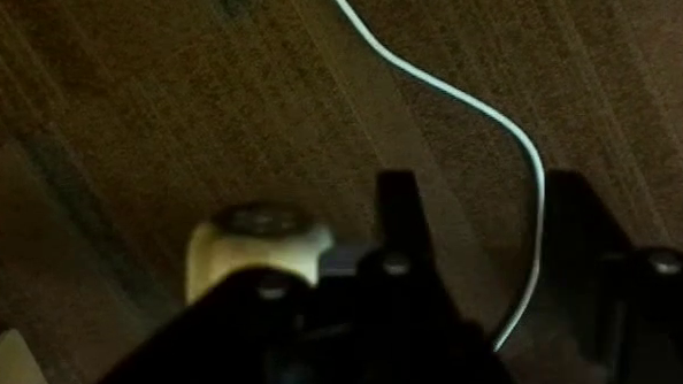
The spot at pixel x=163, y=89 is how far from the camera? [meters]
Roughly 1.057 m.
How much is the distance from the spot at pixel x=89, y=307 to the spot at pixel x=163, y=89? [meters]
Roughly 0.320 m.
Which has more distance from the camera: the spot at pixel x=566, y=327 or the spot at pixel x=245, y=4?
The spot at pixel x=566, y=327.
I need to know: is the spot at pixel x=89, y=307 over 1.8 m from the camera? Yes or no?
No.
does the camera sit more than 2 m from the spot at pixel x=582, y=79
Yes or no?
No.
In the actual world, the spot at pixel x=245, y=4 is how far from the spot at pixel x=566, y=327? [meters]
Roughly 0.662 m.
